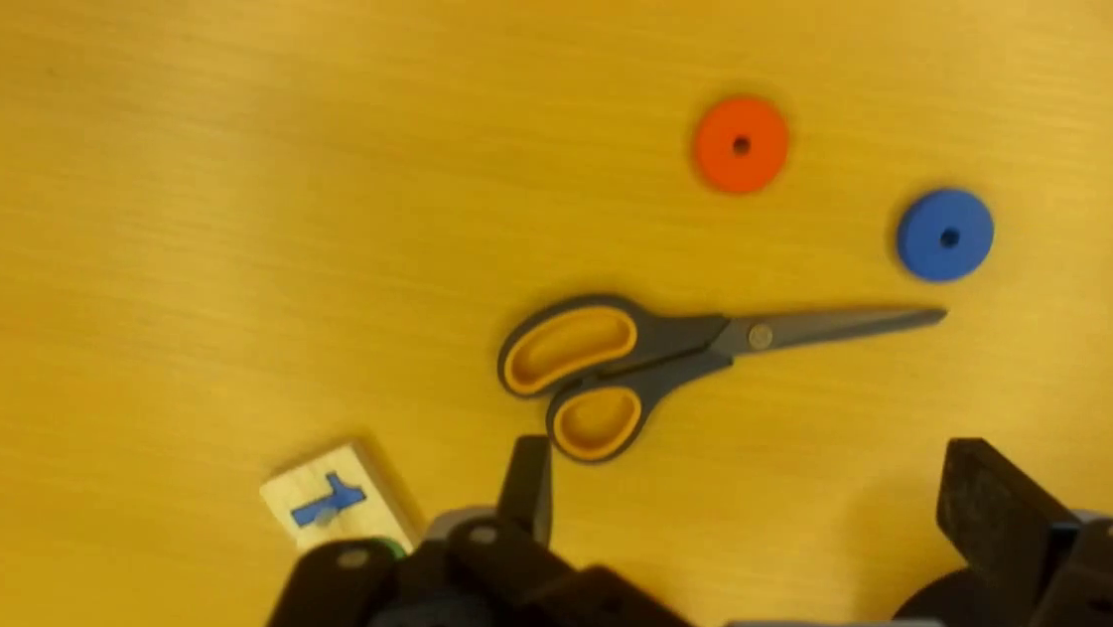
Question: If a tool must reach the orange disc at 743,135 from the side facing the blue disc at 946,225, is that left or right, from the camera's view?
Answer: right

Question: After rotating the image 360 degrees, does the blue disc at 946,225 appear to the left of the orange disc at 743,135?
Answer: no

